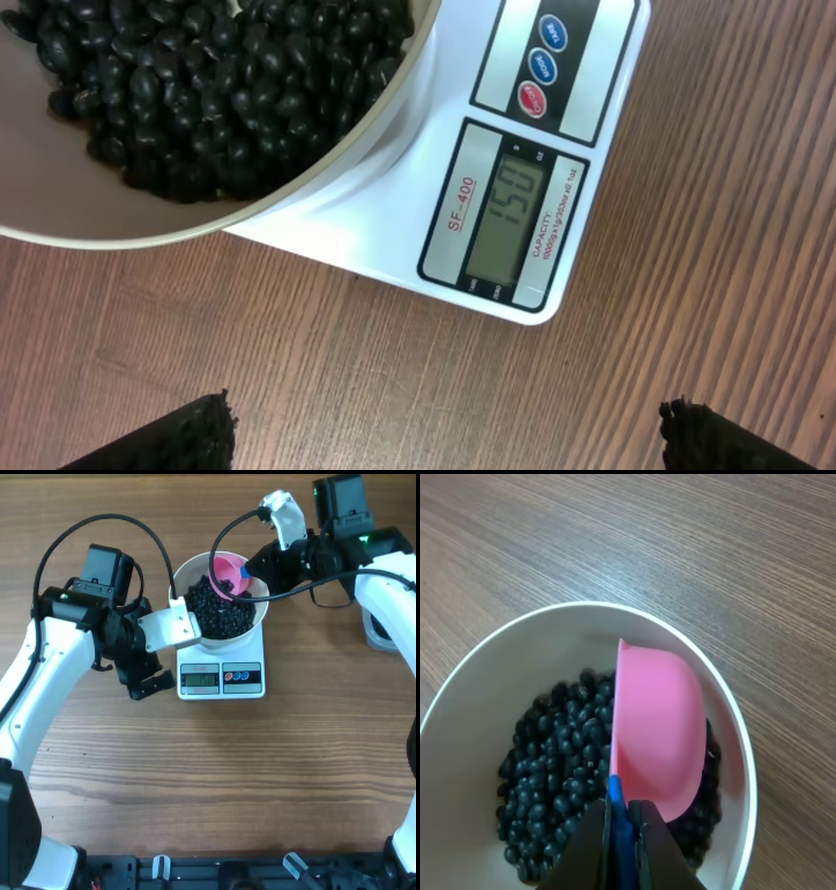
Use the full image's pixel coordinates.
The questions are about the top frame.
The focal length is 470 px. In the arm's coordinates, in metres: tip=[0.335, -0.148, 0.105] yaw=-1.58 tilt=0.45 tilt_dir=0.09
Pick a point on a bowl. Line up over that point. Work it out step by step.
Bowl: at (333, 166)
Spot straight below the gripper: (469, 332)
Offset right in the image: about -0.031 m
Offset up in the image: about 0.056 m
Image right, in the arm's axes = (cos(yaw), sin(yaw)) = (cos(-1.58), sin(-1.58)) = (-0.009, -1.000)
Image up, in the arm's axes = (-sin(yaw), cos(yaw)) = (1.000, -0.009)
Move = offset right * image right + offset up * image up = -0.031 * (-0.009, -1.000) + 0.056 * (1.000, -0.009) = (0.056, 0.030) m
New position = tip + move = (0.335, -0.148) + (0.056, 0.030) = (0.391, -0.118) m
Length of the move = sqrt(0.056^2 + 0.030^2) = 0.064 m
Lined up before the move (within 0.02 m)? 0.064 >= 0.02, so no
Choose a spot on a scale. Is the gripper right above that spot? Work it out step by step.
Scale: at (607, 132)
Spot straight below the gripper: (469, 332)
Offset right in the image: about 0.056 m
Offset up in the image: about 0.087 m
Image right, in the arm's axes = (cos(yaw), sin(yaw)) = (cos(-1.58), sin(-1.58)) = (-0.009, -1.000)
Image up, in the arm's axes = (-sin(yaw), cos(yaw)) = (1.000, -0.009)
Move = offset right * image right + offset up * image up = 0.056 * (-0.009, -1.000) + 0.087 * (1.000, -0.009) = (0.086, -0.057) m
New position = tip + move = (0.335, -0.148) + (0.086, -0.057) = (0.421, -0.205) m
Length of the move = sqrt(0.086^2 + (-0.057)^2) = 0.103 m
Lined up (within 0.02 m)? 0.103 >= 0.02, so no
